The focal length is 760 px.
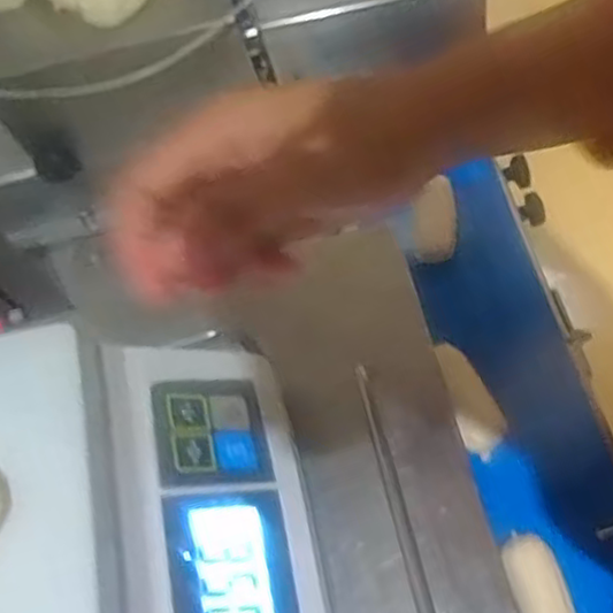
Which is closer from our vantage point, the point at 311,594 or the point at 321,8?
the point at 311,594

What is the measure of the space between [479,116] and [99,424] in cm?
23.7

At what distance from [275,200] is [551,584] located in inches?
15.83

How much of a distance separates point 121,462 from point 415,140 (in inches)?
8.79

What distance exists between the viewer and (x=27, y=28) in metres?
0.724

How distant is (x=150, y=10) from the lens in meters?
0.715

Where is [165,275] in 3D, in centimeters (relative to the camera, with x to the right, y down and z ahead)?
(-4.7, -1.1, 28.5)

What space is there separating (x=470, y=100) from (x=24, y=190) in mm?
616

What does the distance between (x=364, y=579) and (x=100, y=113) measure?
0.481 metres

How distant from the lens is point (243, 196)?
0.275m

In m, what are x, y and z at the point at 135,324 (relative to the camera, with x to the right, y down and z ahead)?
(-0.159, 0.018, 0.805)

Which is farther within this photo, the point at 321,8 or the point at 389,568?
the point at 321,8

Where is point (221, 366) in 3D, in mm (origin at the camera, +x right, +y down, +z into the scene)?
(-42, 33, 435)

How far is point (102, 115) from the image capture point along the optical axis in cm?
71.8

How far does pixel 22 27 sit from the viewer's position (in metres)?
0.726

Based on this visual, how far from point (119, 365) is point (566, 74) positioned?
25.7cm

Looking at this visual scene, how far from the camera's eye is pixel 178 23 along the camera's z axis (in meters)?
0.702

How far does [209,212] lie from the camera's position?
0.275 meters

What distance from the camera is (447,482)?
16.95 inches

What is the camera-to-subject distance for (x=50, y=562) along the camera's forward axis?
392 mm
